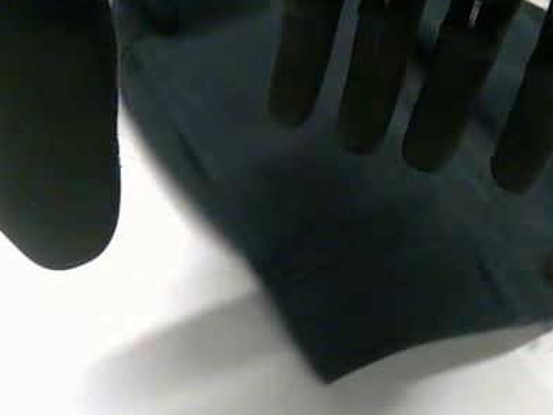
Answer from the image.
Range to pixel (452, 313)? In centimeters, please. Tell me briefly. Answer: The camera sees pixel (452, 313) at a depth of 22.9 cm.
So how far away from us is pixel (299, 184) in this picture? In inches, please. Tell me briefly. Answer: The range from the camera to pixel (299, 184) is 10.4 in.
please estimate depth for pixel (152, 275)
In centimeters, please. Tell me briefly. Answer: The camera sees pixel (152, 275) at a depth of 22.2 cm.
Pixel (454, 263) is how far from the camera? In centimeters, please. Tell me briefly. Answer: Pixel (454, 263) sits 24.8 cm from the camera.
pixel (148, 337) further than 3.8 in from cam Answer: yes
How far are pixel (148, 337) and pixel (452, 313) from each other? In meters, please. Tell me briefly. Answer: The vector from pixel (148, 337) to pixel (452, 313) has a length of 0.123 m.
